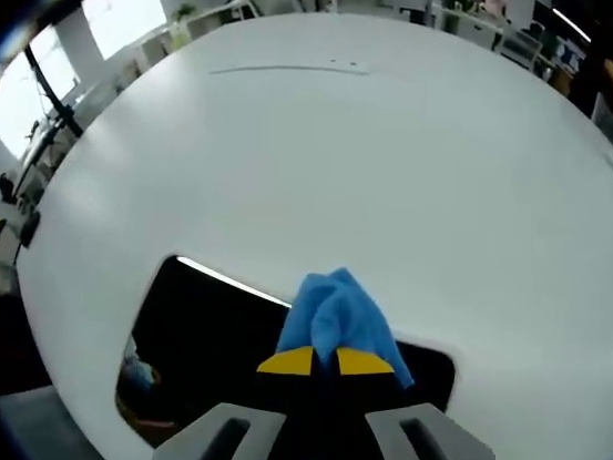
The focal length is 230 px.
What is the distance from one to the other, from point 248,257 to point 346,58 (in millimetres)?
368

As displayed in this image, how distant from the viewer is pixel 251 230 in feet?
0.57

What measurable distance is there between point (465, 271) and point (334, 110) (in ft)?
0.68

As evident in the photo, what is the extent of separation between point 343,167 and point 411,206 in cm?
6.6

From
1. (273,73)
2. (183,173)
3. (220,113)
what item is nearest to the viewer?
(183,173)

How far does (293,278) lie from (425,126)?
212 mm

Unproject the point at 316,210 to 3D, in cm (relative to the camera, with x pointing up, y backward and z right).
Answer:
(1.5, -17.7, 0.8)

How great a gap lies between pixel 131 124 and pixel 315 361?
0.48 m

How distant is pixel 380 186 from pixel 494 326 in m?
0.14

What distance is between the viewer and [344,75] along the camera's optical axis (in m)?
0.28

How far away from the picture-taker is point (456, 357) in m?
0.11

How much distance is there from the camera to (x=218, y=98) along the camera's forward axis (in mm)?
288

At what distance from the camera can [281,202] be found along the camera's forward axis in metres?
0.18

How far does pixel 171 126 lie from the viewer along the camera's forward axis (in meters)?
0.27

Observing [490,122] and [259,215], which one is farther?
[490,122]

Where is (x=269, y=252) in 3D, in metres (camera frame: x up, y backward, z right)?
(-0.016, -0.164, -0.026)

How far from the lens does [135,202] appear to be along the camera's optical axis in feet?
0.69

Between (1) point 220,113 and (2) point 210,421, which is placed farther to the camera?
(1) point 220,113

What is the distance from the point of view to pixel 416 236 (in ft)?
0.52

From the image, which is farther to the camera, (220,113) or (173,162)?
(220,113)

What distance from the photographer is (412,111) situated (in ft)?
0.76

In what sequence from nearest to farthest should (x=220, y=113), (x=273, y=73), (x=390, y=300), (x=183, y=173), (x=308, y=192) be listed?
(x=390, y=300)
(x=308, y=192)
(x=183, y=173)
(x=220, y=113)
(x=273, y=73)

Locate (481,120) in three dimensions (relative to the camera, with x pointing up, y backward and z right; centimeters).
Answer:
(15.4, -22.5, 23.3)
